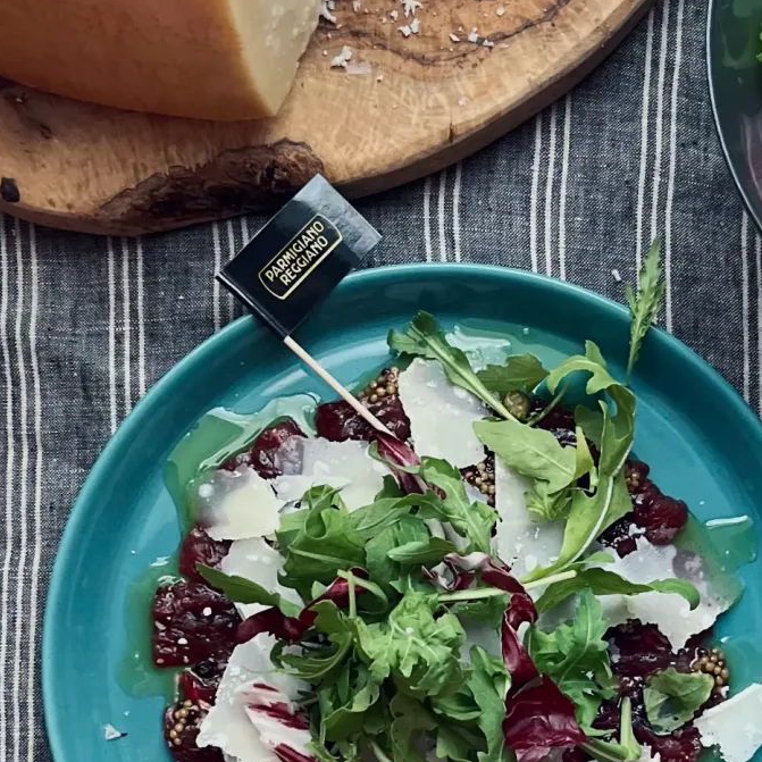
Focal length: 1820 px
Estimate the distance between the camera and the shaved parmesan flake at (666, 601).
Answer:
approximately 60.9 centimetres
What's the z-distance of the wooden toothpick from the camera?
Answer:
approximately 61.9 centimetres
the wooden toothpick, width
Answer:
approximately 0.3 centimetres
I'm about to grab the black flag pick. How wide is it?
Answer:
approximately 4.6 centimetres
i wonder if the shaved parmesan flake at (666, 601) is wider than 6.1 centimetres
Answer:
no
